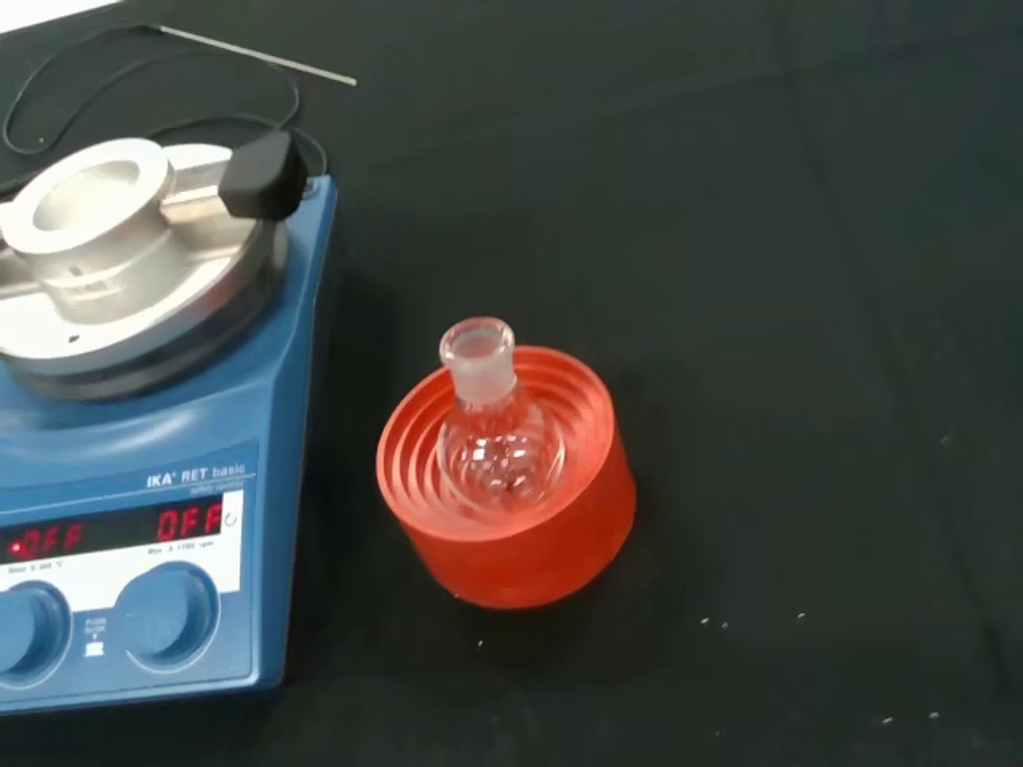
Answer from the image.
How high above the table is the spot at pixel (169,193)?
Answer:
~11.1 cm.
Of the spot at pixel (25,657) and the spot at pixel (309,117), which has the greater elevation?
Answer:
The spot at pixel (25,657).
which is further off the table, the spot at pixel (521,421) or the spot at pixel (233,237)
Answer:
The spot at pixel (233,237).
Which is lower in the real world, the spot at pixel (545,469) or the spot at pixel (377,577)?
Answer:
The spot at pixel (377,577).
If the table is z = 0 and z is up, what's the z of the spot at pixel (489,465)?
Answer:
~4.4 cm.
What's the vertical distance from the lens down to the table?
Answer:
~32.3 cm.
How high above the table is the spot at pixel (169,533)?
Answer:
~4.2 cm.
